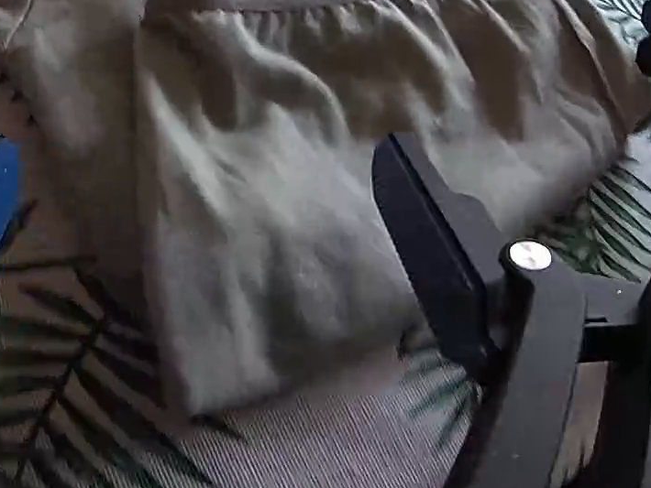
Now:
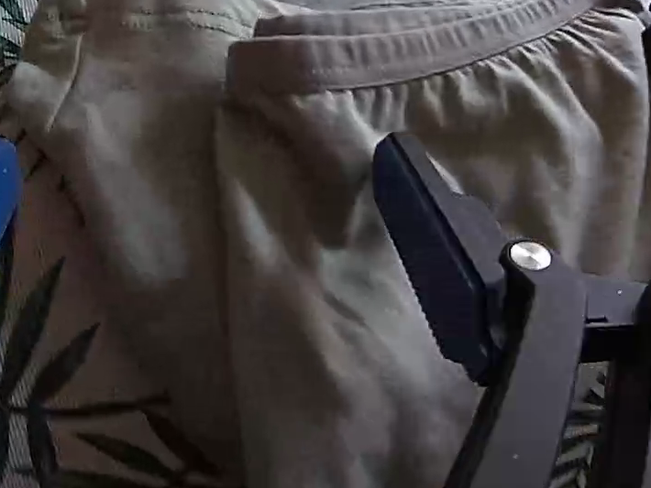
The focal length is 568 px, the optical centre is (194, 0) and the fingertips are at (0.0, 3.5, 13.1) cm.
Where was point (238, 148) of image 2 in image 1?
[146, 56]
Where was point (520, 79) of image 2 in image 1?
[397, 17]
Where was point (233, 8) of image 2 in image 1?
out of view
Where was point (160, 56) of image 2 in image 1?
out of view
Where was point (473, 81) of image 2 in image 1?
[353, 15]
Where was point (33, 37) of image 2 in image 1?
out of view
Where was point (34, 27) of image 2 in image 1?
out of view
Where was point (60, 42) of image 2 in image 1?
out of view
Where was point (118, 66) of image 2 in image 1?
[60, 3]
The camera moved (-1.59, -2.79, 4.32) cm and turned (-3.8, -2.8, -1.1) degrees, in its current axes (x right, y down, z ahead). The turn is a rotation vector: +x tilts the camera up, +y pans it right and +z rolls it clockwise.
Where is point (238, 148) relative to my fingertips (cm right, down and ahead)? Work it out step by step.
Same point in image 1: (146, 56)
Lens distortion: small
With the camera's turn undone = (146, 56) rotated by (3.8, 2.8, 1.1) degrees = (173, 17)
Parallax in y = 17 - 148 = -131 px
Pixels from centre = 17 - 0 = 17 px
Depth = (focal length * move down - pixels from centre * move ahead) / parallax = (568 * (-2.79) - 17 * 4.32) / (-131) = (-1584.72 - 73.44) / (-131) = -1658.16 / (-131) = 12.7 cm
Right of the camera = (x - centre x) * depth / focal length = (238 - 194) * 12.7 / 568 = 1.0 cm
Down from the camera = (y - centre y) * depth / focal length = (148 - 0) * 12.7 / 568 = 3.3 cm
Offset = (right, down, depth) - fingertips = (1.0, 3.3, 12.7) - (0.0, 3.5, 13.1) = (1.0, -0.2, -0.4) cm
Between the fingers? yes
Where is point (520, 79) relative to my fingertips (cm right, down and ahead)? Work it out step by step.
Same point in image 1: (397, 17)
Lens distortion: too large to triangulate
Depth ≈ 13.8 cm
Right of the camera ≈ 9.0 cm
Down from the camera ≈ 2.2 cm
Offset = (right, down, depth) - fingertips = (9.0, 2.2, 13.8) - (0.0, 3.5, 13.1) = (9.0, -1.3, 0.7) cm
Between the fingers? no
